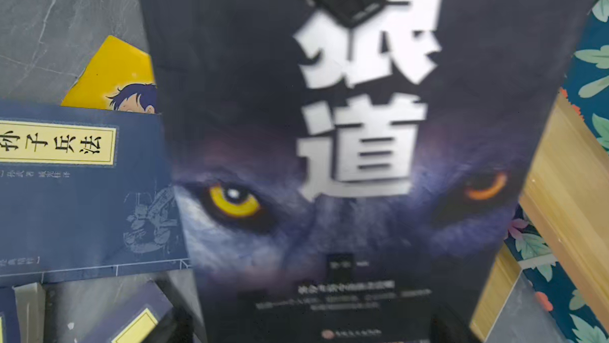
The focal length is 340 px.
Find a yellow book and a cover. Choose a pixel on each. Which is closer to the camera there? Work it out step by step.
Yellow book: pixel (115, 84), depth ≈ 33.9 cm
Cover: pixel (54, 206), depth ≈ 27.1 cm
Compare the depths: 27.1 < 33.9
Closer to the camera: cover
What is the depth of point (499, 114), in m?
0.135
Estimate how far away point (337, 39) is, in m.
0.114
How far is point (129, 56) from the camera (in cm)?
35.4
